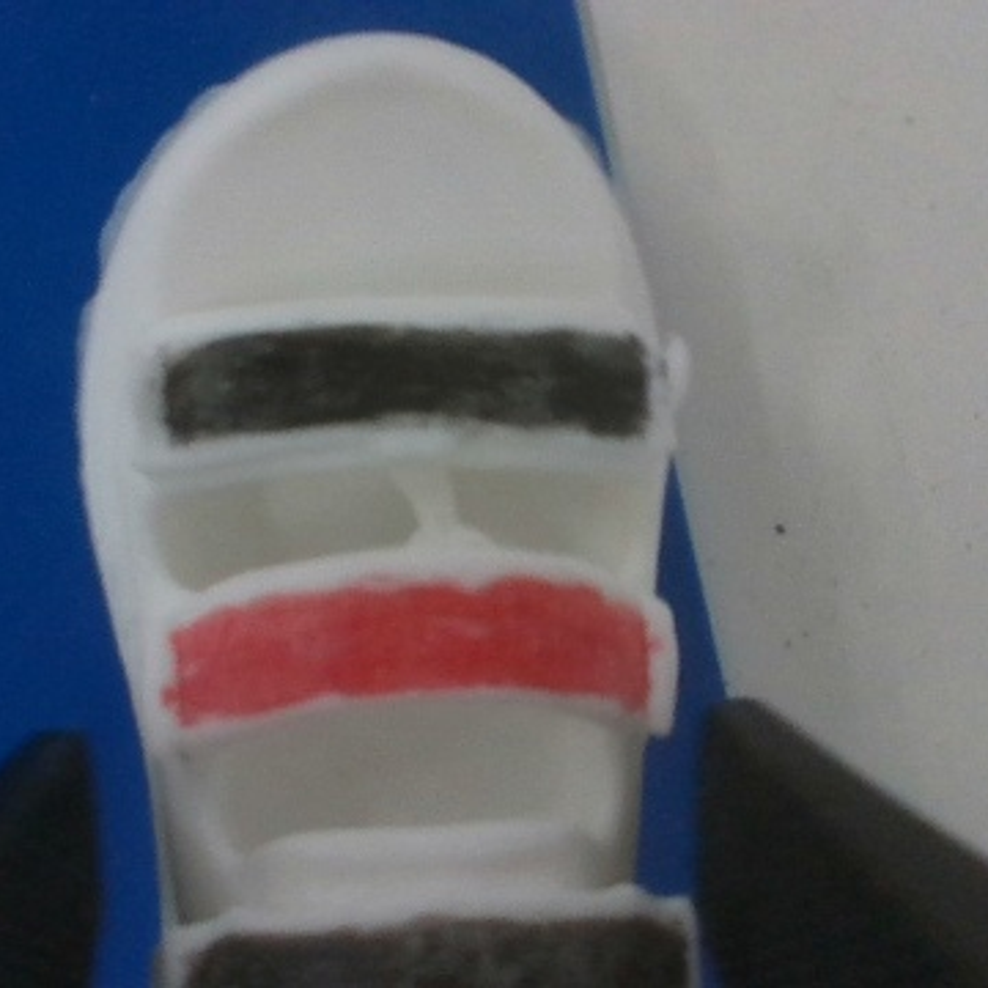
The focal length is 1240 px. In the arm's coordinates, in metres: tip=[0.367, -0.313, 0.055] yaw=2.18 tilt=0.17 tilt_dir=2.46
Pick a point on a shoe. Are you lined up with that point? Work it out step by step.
Shoe: at (388, 550)
Where the gripper would land: (413, 818)
Error right in the picture: about -0.002 m
Error up in the picture: about 0.028 m
Picture right, in the arm's axes = (cos(yaw), sin(yaw)) = (cos(2.18), sin(2.18)) = (-0.572, 0.820)
Picture up, in the arm's axes = (-sin(yaw), cos(yaw)) = (-0.820, -0.572)
Move = error right * picture right + error up * picture up = -0.002 * (-0.572, 0.820) + 0.028 * (-0.820, -0.572) = (-0.022, -0.018) m
Goal = tip + move = (0.367, -0.313) + (-0.022, -0.018) = (0.345, -0.331) m
Length of the move = sqrt((-0.022)^2 + (-0.018)^2) = 0.028 m
Lined up (within 0.02 m)? 0.028 >= 0.02, so no
